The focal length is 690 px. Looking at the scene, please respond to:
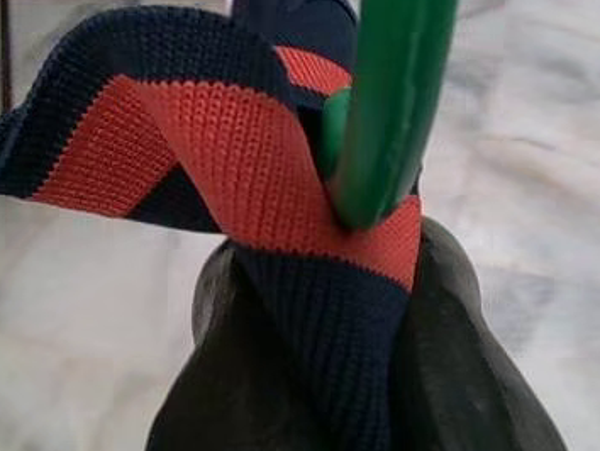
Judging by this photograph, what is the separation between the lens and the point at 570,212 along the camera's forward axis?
0.918 m

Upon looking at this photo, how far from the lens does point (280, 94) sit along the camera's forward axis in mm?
63

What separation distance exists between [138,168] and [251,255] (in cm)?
2.1

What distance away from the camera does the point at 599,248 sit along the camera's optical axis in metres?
0.895

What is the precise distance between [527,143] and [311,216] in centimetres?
97.4

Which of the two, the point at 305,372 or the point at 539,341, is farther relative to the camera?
the point at 539,341

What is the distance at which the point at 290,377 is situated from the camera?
5.8 cm

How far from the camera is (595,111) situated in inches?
38.65

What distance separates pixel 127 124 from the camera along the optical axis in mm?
70

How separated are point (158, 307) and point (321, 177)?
0.894 metres

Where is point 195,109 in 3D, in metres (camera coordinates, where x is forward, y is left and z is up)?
(0.061, 0.009, 0.010)

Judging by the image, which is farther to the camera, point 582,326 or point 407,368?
point 582,326

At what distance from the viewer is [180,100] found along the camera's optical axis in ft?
0.200

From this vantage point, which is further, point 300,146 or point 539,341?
point 539,341

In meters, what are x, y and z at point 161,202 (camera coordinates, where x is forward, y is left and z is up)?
(0.080, 0.016, 0.003)

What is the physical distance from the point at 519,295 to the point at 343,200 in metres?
0.868

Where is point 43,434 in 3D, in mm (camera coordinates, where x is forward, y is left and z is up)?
(876, 332, -271)

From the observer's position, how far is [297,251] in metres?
0.060

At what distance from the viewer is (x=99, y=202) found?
0.078 m
